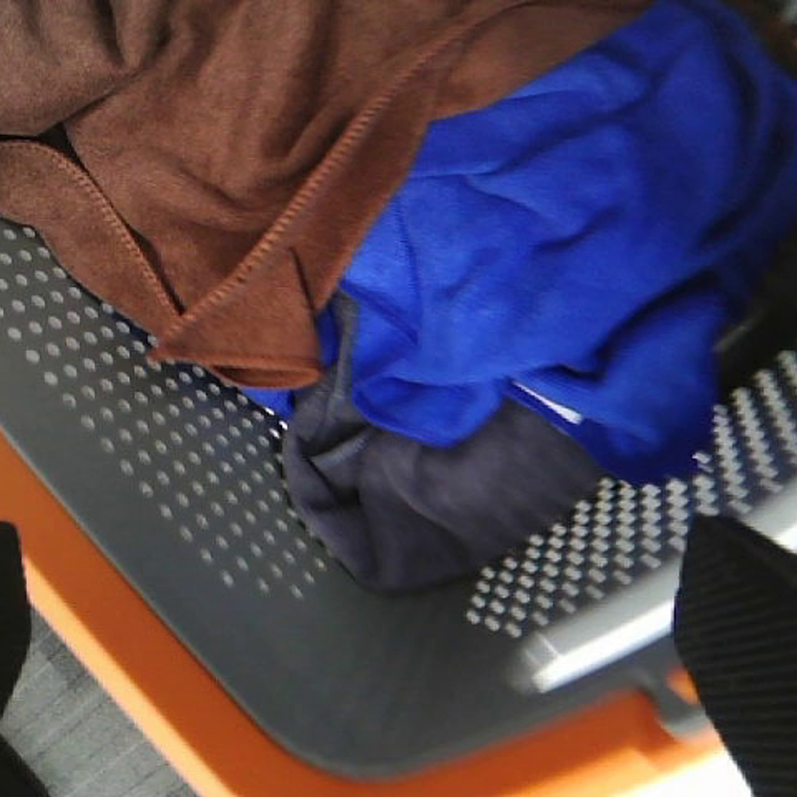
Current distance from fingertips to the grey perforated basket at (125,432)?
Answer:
Approx. 19.4 cm
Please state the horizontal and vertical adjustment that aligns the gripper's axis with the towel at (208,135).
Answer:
Left 5.0 cm / up 4.3 cm
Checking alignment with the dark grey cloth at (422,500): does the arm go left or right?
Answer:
Right
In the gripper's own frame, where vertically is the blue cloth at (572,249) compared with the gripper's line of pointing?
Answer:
Up 1.0 cm
